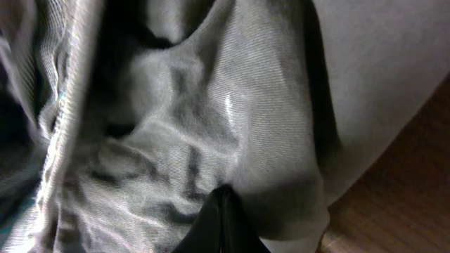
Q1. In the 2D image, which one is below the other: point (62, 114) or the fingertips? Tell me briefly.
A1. The fingertips appear below point (62, 114) in the 2D image.

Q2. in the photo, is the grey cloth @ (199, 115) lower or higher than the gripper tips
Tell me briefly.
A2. In the photo, the grey cloth @ (199, 115) appears higher than the gripper tips.

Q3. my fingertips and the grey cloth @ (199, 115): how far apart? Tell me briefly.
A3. The grey cloth @ (199, 115) sits 40mm from the gripper's fingertips.

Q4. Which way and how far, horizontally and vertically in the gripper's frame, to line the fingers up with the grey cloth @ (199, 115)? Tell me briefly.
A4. Shift 9mm to the left and 38mm up.

